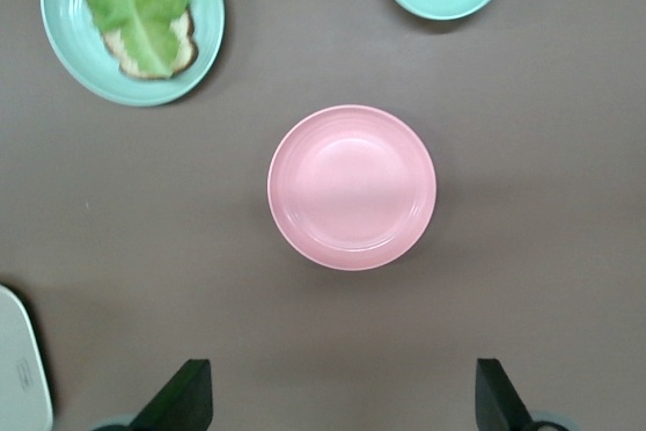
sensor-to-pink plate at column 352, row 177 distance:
54.7 centimetres
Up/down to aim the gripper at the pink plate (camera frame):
Up
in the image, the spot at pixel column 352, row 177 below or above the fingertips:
Above
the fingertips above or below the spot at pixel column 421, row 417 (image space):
Above
